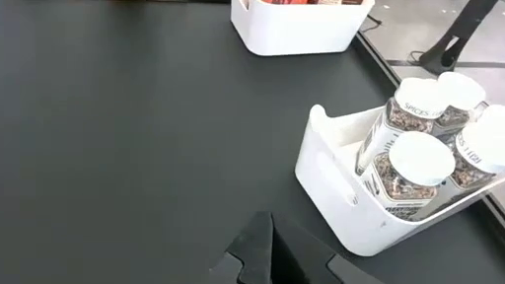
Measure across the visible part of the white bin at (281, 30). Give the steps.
Physical span ≈ 20.0 cm
Opposite edges: (232, 22), (359, 27)
Span in the image = √((359 - 232)² + (27 - 22)²) = 127 px
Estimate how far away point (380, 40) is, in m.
2.273
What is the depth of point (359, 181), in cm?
25.5
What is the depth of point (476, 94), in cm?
31.4
